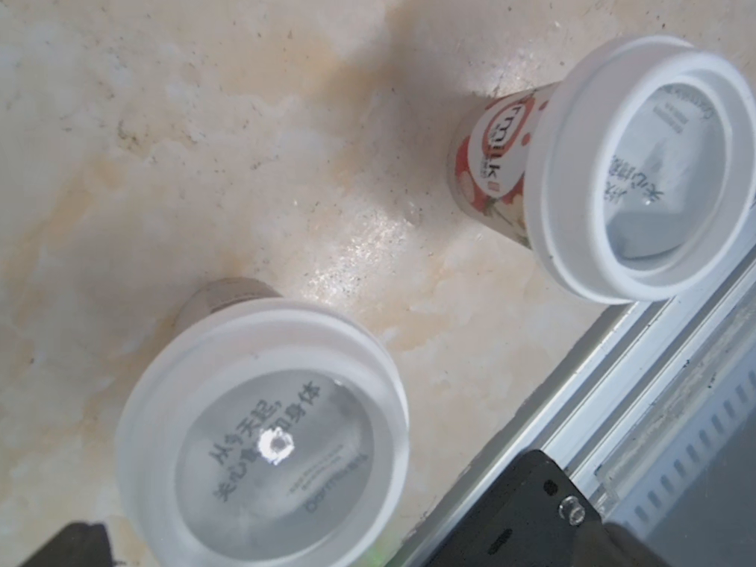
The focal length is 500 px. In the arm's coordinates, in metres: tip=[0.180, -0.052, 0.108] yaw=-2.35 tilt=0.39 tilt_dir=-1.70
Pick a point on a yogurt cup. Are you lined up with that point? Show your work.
Yogurt cup: pixel (263, 448)
Spot straight below the gripper: (289, 443)
Error right in the image ≈ -0.006 m
Error up in the image ≈ 0.000 m
Image right, in the arm's axes = (cos(yaw), sin(yaw)) = (cos(-2.35), sin(-2.35)) = (-0.703, -0.711)
Image up, in the arm's axes = (-sin(yaw), cos(yaw)) = (0.711, -0.703)
Move = error right × image right + error up × image up = -0.006 × (-0.703, -0.711) + 0.000 × (0.711, -0.703) = (0.004, 0.004) m
New position = tip + move = (0.180, -0.052) + (0.004, 0.004) = (0.184, -0.048) m
Length of the move = √(0.004² + 0.004²) = 0.006 m
Lined up (within 0.02 m)? 0.006 < 0.02, so yes
